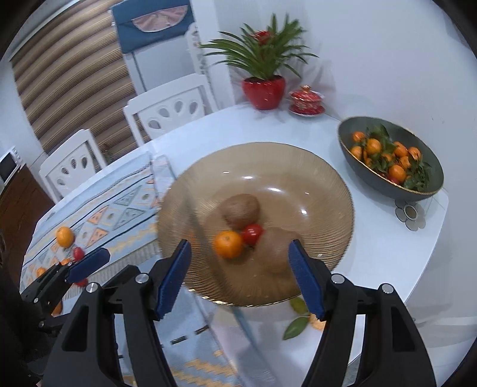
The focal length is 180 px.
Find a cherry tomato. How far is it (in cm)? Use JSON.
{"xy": [252, 234], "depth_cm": 25.0}
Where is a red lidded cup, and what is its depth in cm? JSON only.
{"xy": [307, 100], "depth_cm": 46.4}
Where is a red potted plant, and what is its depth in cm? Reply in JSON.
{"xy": [264, 89], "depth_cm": 52.5}
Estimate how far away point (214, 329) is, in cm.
18.2
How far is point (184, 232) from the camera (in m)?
0.271
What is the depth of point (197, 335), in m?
0.177
